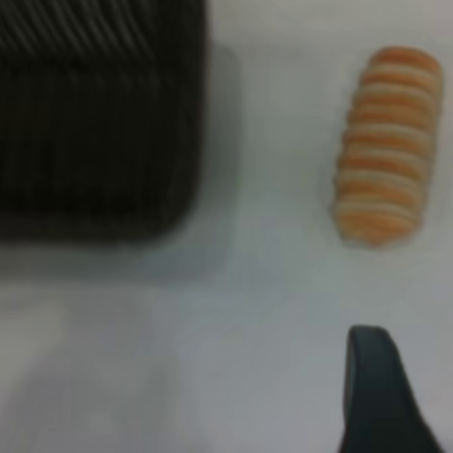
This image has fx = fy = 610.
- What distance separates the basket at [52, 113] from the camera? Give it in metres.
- Approx. 0.503 m
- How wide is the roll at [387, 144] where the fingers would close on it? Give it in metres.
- Approx. 0.065 m
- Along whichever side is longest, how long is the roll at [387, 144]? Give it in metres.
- Approx. 0.146 m
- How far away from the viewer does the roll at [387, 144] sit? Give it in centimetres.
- Approx. 40.8 cm
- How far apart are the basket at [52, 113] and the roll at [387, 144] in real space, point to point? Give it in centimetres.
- Approx. 27.2 cm
